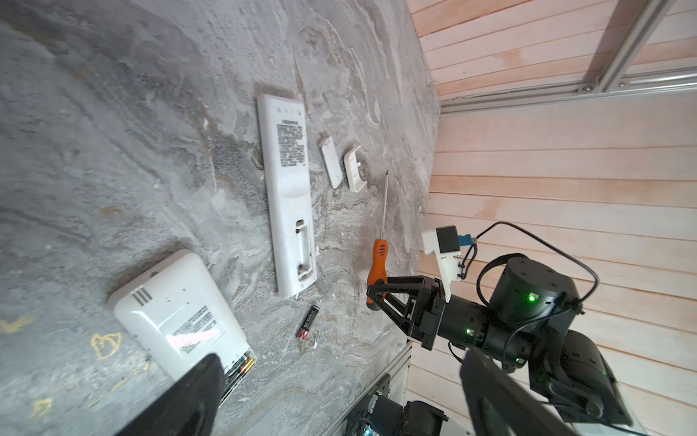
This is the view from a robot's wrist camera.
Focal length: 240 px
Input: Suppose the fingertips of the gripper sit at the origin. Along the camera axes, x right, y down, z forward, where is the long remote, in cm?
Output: (-4.7, -7.6, 14.0)
